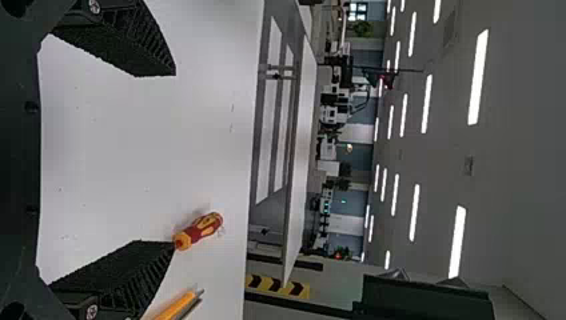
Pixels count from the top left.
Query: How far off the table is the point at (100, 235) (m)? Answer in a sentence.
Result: It's 0.000 m up.
